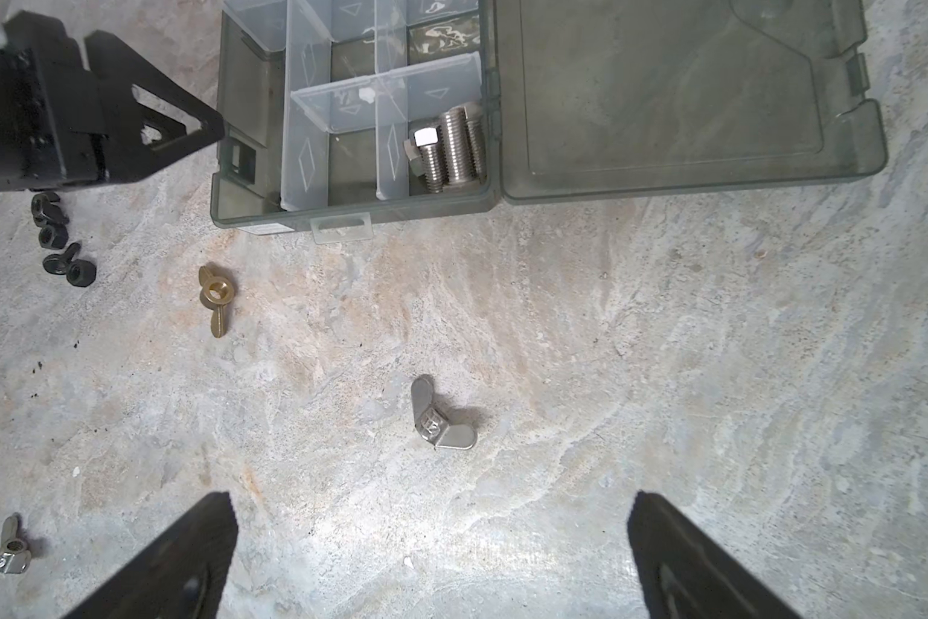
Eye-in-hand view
Explaining to a person looking back at the camera: is the brass wing nut at pixel <214, 298> on their right or left relative to the lid at pixel <686, 50>? Answer in JSON.
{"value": "right"}
The gripper is over the brass wing nut at pixel <214, 298> and must go to the lid at pixel <686, 50>. Which way across the image should it move, left or right? Answer in JSON.
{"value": "right"}
If y coordinates were measured upward from the bottom edge of the photo, which of the lid at pixel <686, 50> or the brass wing nut at pixel <214, 298> would have the smaller y? Answer in JSON.
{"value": "the brass wing nut"}
After a quarter turn clockwise of the image, which of the brass wing nut at pixel <214, 298> or the silver wing nut at pixel <435, 420> lies closer to the left edge? Answer in JSON.
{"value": "the silver wing nut"}
